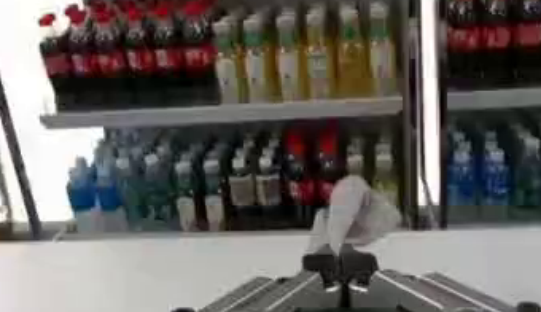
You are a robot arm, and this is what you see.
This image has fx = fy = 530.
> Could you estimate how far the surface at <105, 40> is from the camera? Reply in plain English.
The estimated depth of the surface at <105, 40> from the camera is 128.5 centimeters.
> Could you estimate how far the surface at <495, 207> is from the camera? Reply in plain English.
The estimated depth of the surface at <495, 207> from the camera is 121.2 centimeters.
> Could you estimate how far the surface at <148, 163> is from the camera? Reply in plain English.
The estimated depth of the surface at <148, 163> from the camera is 135.3 centimeters.
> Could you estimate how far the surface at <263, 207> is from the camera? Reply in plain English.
The estimated depth of the surface at <263, 207> from the camera is 133.6 centimeters.
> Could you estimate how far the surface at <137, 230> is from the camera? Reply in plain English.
The estimated depth of the surface at <137, 230> from the camera is 142.2 centimeters.
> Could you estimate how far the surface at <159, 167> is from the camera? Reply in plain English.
The estimated depth of the surface at <159, 167> from the camera is 136.3 centimeters.
